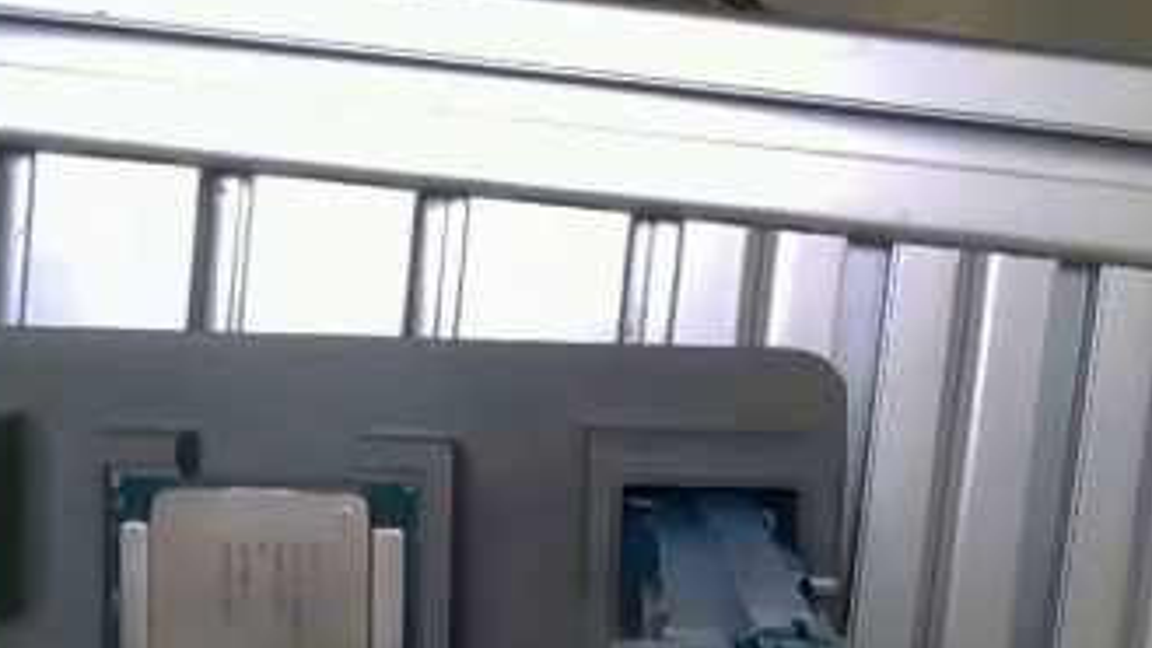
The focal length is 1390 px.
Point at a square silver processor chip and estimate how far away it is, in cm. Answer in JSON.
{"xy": [260, 569], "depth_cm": 23.7}
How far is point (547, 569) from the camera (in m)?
0.246
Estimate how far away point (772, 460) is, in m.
0.246
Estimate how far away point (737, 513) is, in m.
0.226
